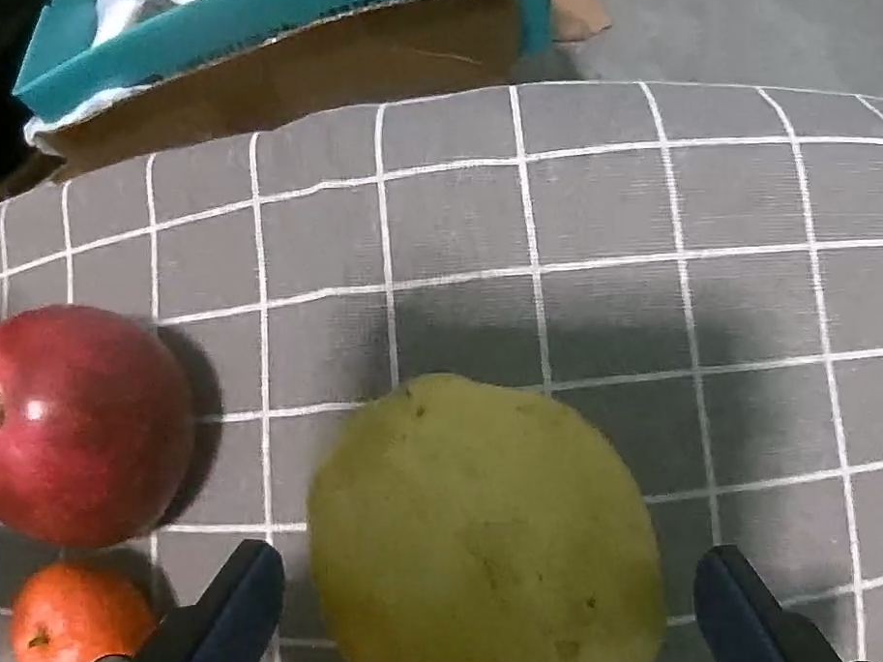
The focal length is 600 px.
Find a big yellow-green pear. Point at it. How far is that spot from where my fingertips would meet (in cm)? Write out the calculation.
Where the fingertips would meet: pixel (491, 559), depth ≈ 12.9 cm
Big yellow-green pear: pixel (487, 570), depth ≈ 9.0 cm
Ahead = object depth - fingertip depth = 9.0 - 12.9 = -3.9 cm
Right of the fingertips ≈ -0.1 cm
Down from the fingertips ≈ -0.9 cm
Straight-line distance = √(ahead² + right² + down²) = √((-3.9)² + (-0.1)² + (-0.9)²) = 4.0 cm
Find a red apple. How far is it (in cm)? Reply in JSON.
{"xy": [68, 421], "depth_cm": 11.4}
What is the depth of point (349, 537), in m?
0.099
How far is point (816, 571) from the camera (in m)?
0.138
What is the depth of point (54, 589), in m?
0.119
